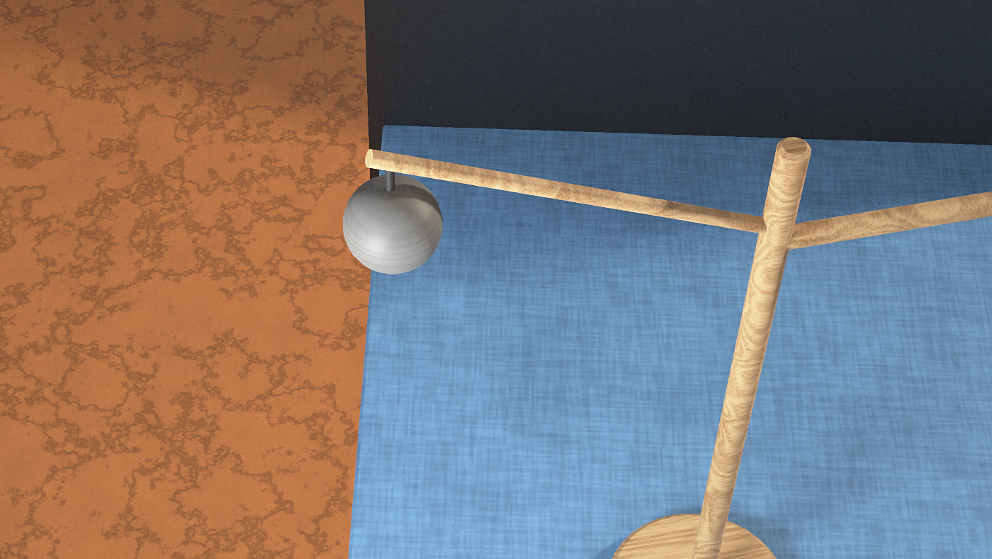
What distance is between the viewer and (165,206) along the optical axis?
236.3 cm

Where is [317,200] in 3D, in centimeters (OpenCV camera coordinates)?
(-23.3, -10.3, 237.7)

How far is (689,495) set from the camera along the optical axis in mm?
1062

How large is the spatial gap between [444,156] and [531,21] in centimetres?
11.6

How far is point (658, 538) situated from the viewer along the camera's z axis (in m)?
1.025

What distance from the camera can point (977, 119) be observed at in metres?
1.241

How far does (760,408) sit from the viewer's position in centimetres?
110.5

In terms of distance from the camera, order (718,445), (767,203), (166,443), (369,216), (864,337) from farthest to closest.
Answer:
(166,443)
(864,337)
(718,445)
(767,203)
(369,216)

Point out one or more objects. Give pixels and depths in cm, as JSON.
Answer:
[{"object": "ball", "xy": [392, 225], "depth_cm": 70.4}]

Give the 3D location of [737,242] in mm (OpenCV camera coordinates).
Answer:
(158, -24, 1193)

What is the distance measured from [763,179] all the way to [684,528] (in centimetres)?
29.8

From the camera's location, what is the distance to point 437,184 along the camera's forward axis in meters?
1.219

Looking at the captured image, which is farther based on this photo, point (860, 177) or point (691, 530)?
point (860, 177)

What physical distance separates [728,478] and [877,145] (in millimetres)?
420

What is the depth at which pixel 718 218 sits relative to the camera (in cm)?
76.3

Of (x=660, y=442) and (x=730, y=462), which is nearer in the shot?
(x=730, y=462)

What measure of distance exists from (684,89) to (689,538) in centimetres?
33.8

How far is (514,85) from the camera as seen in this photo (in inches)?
48.18
